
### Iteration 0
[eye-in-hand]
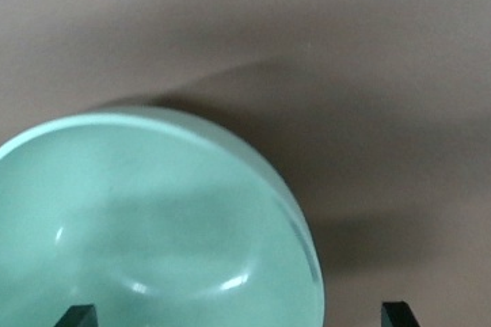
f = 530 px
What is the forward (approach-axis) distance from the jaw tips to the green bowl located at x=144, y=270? 0.076 meters.

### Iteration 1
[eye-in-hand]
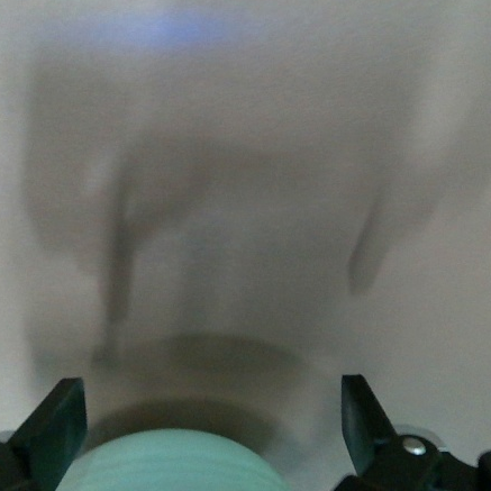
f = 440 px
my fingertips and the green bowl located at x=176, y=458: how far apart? 0.035 meters.
